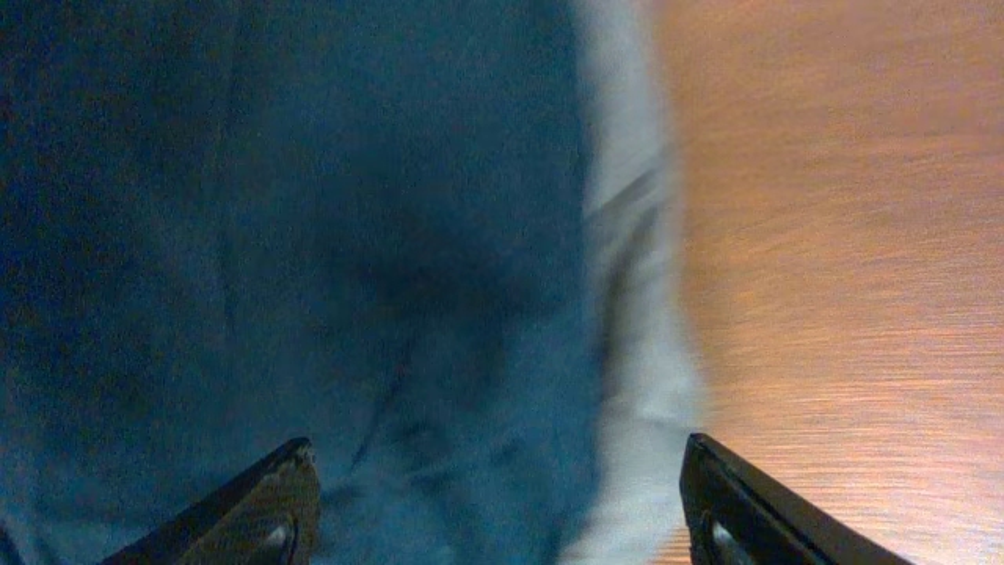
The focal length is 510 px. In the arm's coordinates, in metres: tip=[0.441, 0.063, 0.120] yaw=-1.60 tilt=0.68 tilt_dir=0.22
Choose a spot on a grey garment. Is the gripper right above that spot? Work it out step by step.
Grey garment: pixel (653, 391)
Spot straight below the gripper: (551, 427)
Gap right in the picture: about 0.039 m
Gap up in the picture: about 0.014 m
Picture right, in the arm's axes = (cos(yaw), sin(yaw)) = (cos(-1.60), sin(-1.60)) = (-0.029, -1.000)
Picture up, in the arm's axes = (-sin(yaw), cos(yaw)) = (1.000, -0.029)
Move = gap right * picture right + gap up * picture up = 0.039 * (-0.029, -1.000) + 0.014 * (1.000, -0.029) = (0.013, -0.039) m
New position = tip + move = (0.441, 0.063) + (0.013, -0.039) = (0.454, 0.024) m
Distance to move = sqrt(0.013^2 + (-0.039)^2) = 0.041 m
Lined up (within 0.02 m)? 0.041 >= 0.02, so no
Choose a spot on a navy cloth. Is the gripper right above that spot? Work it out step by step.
Navy cloth: pixel (294, 165)
Spot straight below the gripper: (551, 427)
Gap right in the picture: about -0.106 m
Gap up in the picture: about 0.106 m
Picture right, in the arm's axes = (cos(yaw), sin(yaw)) = (cos(-1.60), sin(-1.60)) = (-0.029, -1.000)
Picture up, in the arm's axes = (-sin(yaw), cos(yaw)) = (1.000, -0.029)
Move = gap right * picture right + gap up * picture up = -0.106 * (-0.029, -1.000) + 0.106 * (1.000, -0.029) = (0.109, 0.103) m
New position = tip + move = (0.441, 0.063) + (0.109, 0.103) = (0.550, 0.166) m
Distance to move = sqrt(0.109^2 + 0.103^2) = 0.150 m
Lined up (within 0.02 m)? 0.150 >= 0.02, so no
